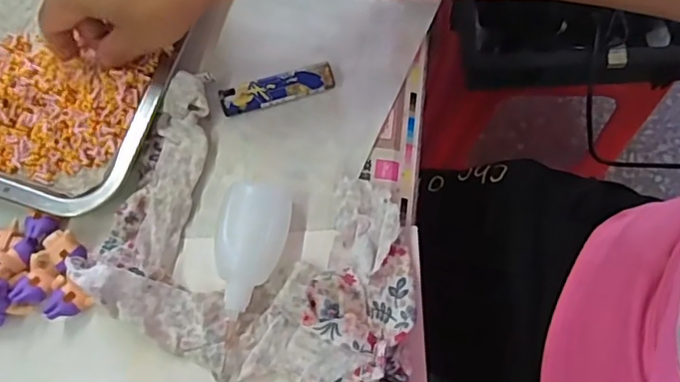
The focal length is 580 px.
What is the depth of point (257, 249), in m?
0.362
